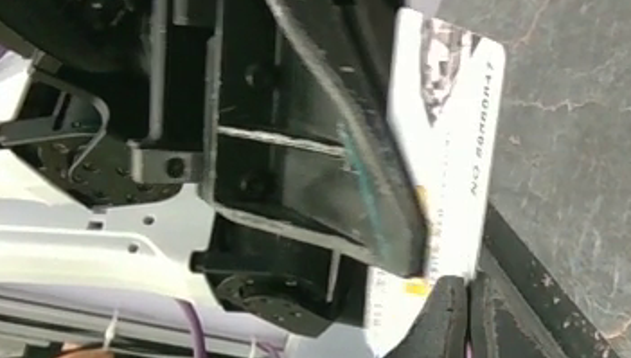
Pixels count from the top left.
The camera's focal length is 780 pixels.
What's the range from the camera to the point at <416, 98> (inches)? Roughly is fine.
7 in
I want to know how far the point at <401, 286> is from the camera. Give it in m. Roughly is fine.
0.17 m
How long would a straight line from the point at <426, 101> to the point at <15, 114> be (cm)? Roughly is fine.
25 cm
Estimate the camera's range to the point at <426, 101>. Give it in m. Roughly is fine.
0.16 m
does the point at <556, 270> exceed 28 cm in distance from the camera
yep
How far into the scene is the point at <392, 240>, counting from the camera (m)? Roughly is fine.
0.17 m
